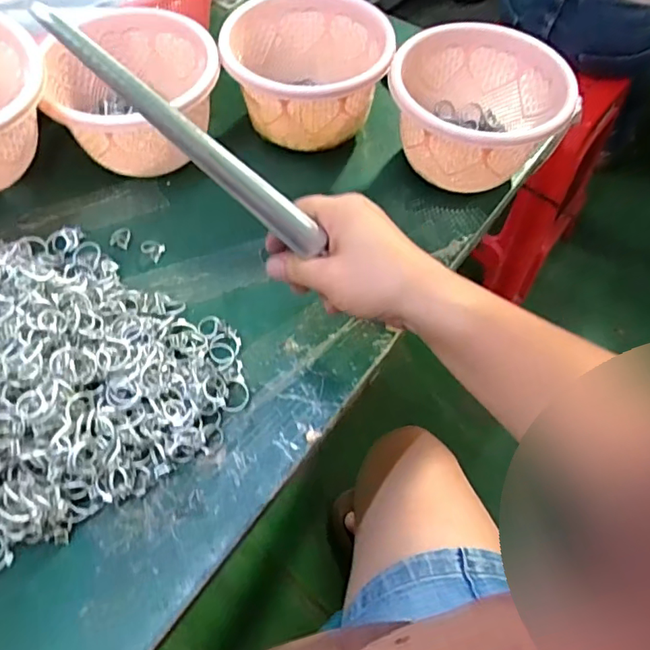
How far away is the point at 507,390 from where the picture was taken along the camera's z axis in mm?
327

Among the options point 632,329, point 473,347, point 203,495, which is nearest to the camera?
point 473,347

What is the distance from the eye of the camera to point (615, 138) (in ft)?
4.842

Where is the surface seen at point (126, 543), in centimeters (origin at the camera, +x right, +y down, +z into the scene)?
(-12.3, 13.6, 33.3)

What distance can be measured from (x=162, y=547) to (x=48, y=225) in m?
0.290

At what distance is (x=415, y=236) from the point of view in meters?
0.465

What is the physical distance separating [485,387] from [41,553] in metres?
0.290

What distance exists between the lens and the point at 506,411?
33.6 cm

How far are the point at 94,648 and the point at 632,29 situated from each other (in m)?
1.059

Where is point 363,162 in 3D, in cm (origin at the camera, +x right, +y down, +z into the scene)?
(3.7, -15.3, 50.6)

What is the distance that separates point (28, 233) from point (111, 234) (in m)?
0.066

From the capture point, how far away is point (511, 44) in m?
0.466

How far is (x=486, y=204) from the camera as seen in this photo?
47.8cm

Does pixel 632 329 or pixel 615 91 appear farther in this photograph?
pixel 632 329

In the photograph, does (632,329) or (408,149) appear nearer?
(408,149)

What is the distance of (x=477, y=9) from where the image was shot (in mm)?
1802

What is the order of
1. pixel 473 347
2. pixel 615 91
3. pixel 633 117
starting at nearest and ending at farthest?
1. pixel 473 347
2. pixel 615 91
3. pixel 633 117

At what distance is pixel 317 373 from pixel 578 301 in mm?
1131

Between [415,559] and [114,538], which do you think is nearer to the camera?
[114,538]

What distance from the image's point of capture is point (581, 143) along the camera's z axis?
91.7 cm

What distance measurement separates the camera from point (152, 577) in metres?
0.325

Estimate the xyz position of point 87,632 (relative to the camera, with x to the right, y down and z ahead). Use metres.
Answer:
(-0.137, 0.177, 0.308)

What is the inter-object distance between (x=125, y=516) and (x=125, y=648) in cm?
7.3
